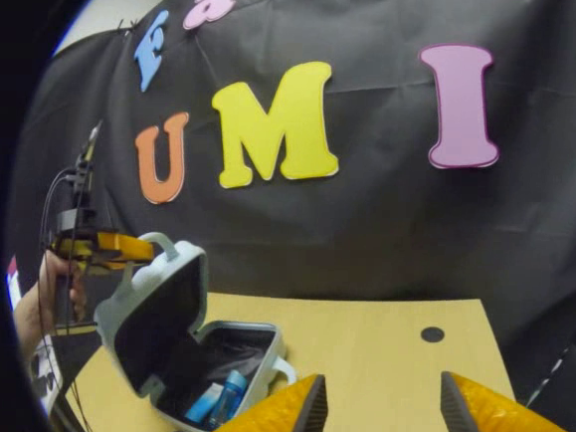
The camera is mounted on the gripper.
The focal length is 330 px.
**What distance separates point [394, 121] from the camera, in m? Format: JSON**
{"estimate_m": 0.666}

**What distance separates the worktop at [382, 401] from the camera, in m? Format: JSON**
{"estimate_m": 0.469}

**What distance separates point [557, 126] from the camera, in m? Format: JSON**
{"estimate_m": 0.527}

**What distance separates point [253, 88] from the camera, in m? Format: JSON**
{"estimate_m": 0.765}

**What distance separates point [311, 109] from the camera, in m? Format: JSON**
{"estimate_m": 0.730}

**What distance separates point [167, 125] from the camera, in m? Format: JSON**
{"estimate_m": 0.863}

